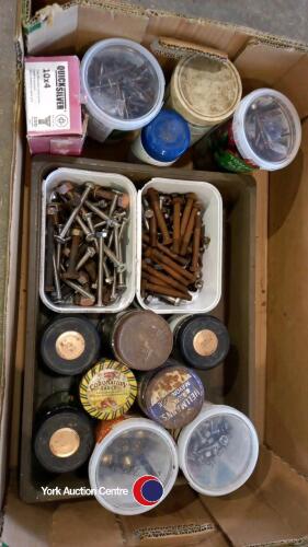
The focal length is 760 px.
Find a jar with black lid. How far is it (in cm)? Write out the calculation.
Location: (63, 433)
Edge pixels: (61, 392), (64, 472)
Apparent span = sqrt((64 - 61)^2 + (472 - 392)^2) = 80 px
Real span: about 10.0 cm
Depth = focal length * real span / apparent span = 760 * 10.0 / 80 = 95.0 cm
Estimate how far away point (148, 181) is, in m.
1.037
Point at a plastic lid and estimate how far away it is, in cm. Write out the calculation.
Location: (134, 467)
Edge pixels: (111, 510), (156, 425)
Apparent span = sqrt((156 - 111)^2 + (510 - 425)^2) = 96 px
Real span: about 12.1 cm
Depth = focal length * real span / apparent span = 760 * 12.1 / 96 = 95.8 cm
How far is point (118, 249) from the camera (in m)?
1.022
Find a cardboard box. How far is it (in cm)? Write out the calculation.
Location: (53, 105)
Edge pixels: (49, 57), (57, 153)
Apparent span = sqrt((57 - 49)^2 + (153 - 57)^2) = 96 px
Real span: about 11.5 cm
Depth = focal length * real span / apparent span = 760 * 11.5 / 96 = 91.0 cm
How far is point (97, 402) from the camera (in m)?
0.953
